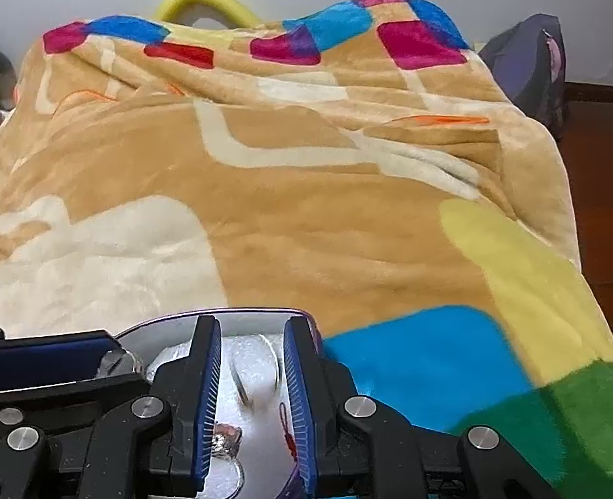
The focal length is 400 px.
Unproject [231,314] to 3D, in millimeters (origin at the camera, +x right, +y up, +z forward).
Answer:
(-31, -27, 166)

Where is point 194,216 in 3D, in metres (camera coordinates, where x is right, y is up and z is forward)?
(-0.070, 0.021, 0.247)

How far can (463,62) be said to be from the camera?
0.48 m

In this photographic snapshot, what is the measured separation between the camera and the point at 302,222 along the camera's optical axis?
237 millimetres

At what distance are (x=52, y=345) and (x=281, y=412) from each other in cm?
8.4

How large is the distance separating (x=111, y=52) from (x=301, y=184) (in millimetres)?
455

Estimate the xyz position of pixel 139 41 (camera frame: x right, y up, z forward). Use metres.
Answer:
(-0.261, 0.338, 0.554)

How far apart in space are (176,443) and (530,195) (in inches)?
14.90

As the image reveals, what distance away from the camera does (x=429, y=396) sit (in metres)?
0.15

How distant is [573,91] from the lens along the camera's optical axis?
1313 mm

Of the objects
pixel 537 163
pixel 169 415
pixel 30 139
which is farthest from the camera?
pixel 30 139

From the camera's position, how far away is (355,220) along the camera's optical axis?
0.760ft

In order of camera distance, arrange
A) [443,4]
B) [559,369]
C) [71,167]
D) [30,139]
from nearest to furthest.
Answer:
[559,369] → [71,167] → [30,139] → [443,4]

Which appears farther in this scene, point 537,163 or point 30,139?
point 30,139

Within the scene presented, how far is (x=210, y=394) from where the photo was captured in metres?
0.09

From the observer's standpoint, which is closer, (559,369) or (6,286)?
(559,369)

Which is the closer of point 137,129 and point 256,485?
point 256,485

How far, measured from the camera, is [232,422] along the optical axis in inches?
5.43

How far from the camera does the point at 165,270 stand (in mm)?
222

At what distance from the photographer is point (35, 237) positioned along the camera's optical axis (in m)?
0.25

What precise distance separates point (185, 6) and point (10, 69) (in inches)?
34.57

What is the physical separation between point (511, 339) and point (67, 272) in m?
0.26

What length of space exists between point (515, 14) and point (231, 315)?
1487mm
